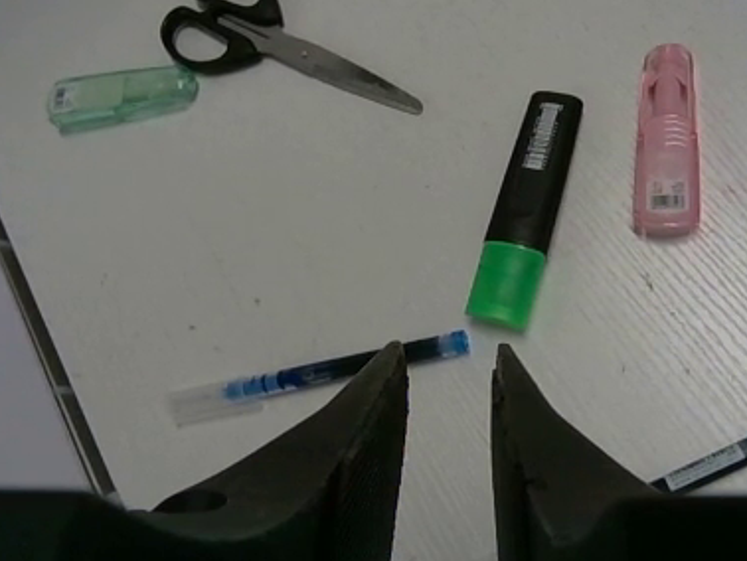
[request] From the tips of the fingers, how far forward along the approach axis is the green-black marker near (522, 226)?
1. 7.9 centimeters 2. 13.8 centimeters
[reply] 2
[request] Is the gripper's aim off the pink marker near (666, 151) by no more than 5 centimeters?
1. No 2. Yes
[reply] 1
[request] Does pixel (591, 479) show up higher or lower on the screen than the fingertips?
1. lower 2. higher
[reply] 1
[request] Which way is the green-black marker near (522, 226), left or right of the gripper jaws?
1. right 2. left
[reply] 1
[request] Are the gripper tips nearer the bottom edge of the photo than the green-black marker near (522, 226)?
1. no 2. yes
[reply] 2
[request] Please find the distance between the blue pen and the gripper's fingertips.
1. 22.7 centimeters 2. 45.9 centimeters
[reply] 1
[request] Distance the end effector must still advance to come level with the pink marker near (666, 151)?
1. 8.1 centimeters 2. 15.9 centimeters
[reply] 2
